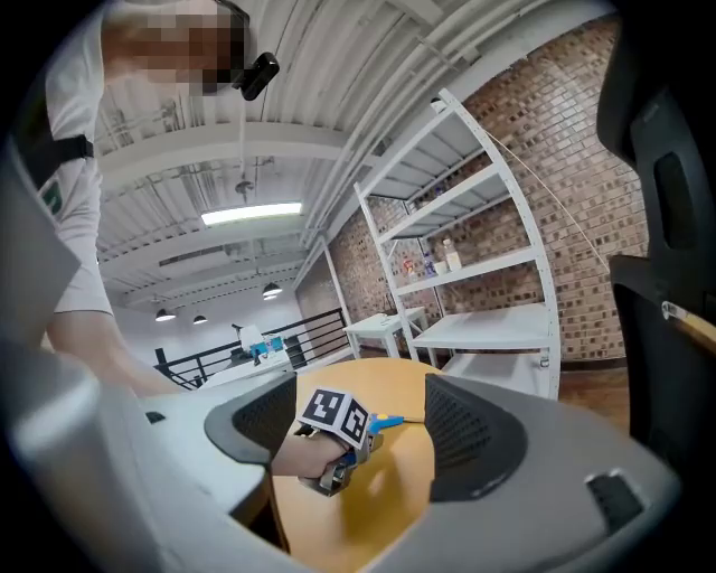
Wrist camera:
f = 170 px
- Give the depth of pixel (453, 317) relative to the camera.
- 152 cm
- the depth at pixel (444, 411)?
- 6 cm
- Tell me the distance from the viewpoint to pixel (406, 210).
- 176 cm
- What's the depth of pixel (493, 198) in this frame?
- 104 cm
